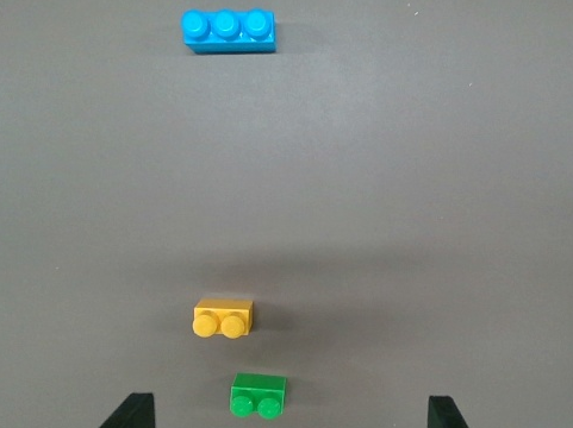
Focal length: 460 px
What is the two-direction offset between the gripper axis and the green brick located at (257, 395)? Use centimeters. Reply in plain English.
The in-plane displacement from the gripper axis to the green brick located at (257, 395) amounts to 6.6 centimeters left and 16.1 centimeters down.

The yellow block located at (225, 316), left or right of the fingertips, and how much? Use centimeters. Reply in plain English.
The lateral shift required before the jaws line up with the yellow block located at (225, 316) is 10.1 centimeters left.

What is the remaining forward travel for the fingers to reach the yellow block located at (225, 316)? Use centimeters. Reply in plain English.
Looking down the gripper's axis, the fingertips are behind the yellow block located at (225, 316) by 35.6 centimeters.

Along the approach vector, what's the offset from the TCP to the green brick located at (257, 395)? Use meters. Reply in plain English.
Only counting the approach direction, the green brick located at (257, 395) is forward of the fingertip plane by 0.359 meters.

